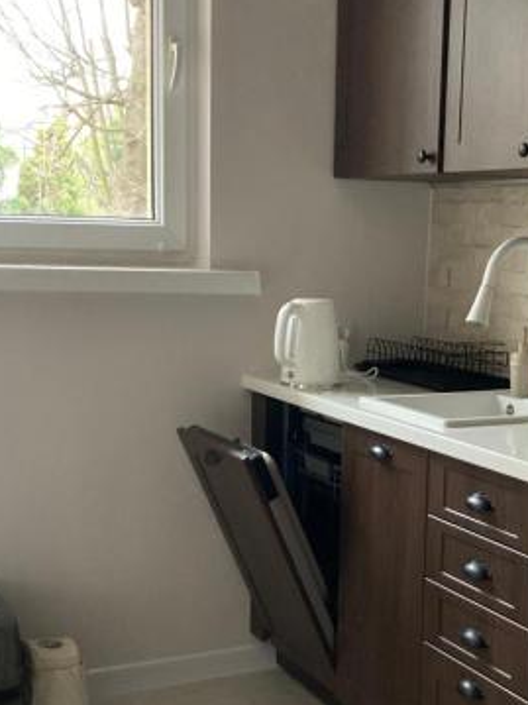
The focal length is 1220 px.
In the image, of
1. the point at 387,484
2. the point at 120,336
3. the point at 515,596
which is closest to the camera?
the point at 515,596

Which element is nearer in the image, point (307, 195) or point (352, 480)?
point (352, 480)

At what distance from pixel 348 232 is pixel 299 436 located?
68 cm

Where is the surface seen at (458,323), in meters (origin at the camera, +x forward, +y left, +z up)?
(3.53, -0.56, 0.08)

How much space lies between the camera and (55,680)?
3.01 m

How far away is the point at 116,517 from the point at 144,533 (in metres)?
0.09

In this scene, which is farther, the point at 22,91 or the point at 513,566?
the point at 22,91

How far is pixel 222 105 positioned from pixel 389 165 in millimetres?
494

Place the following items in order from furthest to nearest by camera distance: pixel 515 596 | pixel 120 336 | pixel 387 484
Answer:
pixel 120 336 > pixel 387 484 > pixel 515 596

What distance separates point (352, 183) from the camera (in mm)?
3543

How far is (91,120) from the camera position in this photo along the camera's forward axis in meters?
3.32

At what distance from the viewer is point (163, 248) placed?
11.1 feet

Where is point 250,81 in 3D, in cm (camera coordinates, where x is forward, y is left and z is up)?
(340, 3, 73)

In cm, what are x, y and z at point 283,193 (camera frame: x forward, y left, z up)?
(347, -6, 44)

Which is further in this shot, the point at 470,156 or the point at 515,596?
the point at 470,156

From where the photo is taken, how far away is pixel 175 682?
3.45m

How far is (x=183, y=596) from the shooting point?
136 inches

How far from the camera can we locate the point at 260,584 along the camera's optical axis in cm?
328

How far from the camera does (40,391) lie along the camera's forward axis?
3.25 m

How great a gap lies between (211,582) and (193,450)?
0.58m

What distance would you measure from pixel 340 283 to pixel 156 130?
2.20ft

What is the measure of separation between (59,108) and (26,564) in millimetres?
1197

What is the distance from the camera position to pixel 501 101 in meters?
2.75
